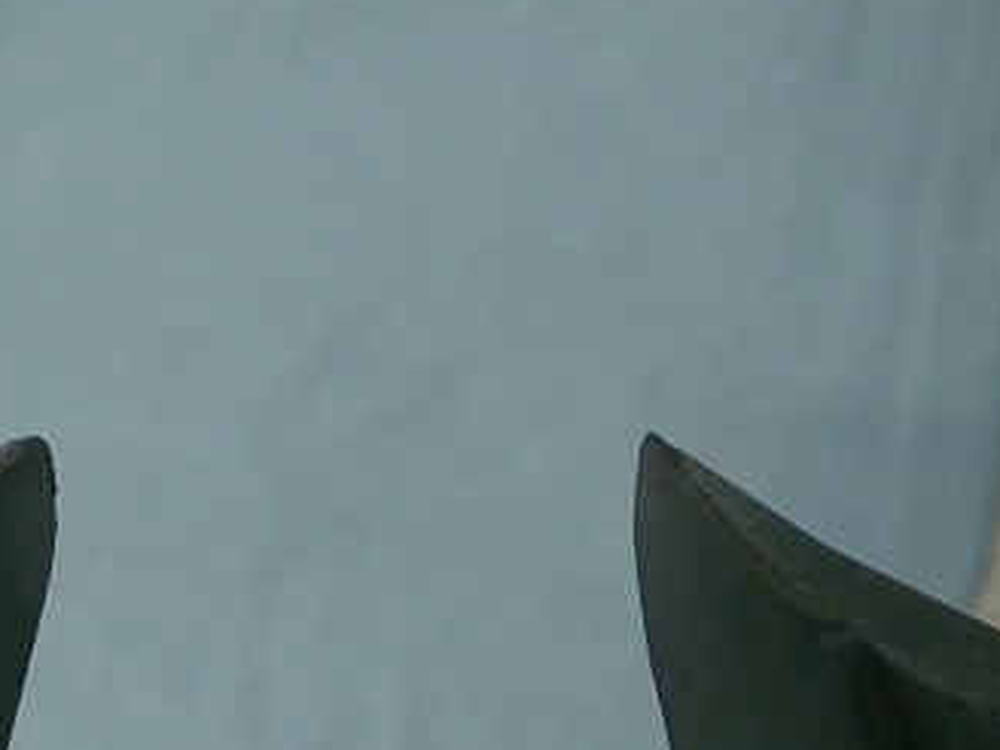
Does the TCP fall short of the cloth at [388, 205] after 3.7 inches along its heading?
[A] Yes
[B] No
[A] Yes
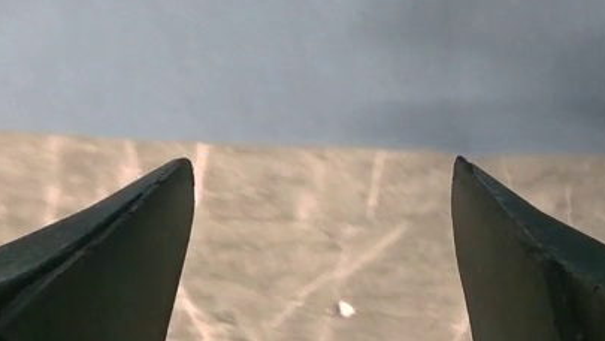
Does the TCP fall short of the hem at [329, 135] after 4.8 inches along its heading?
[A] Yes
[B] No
[B] No
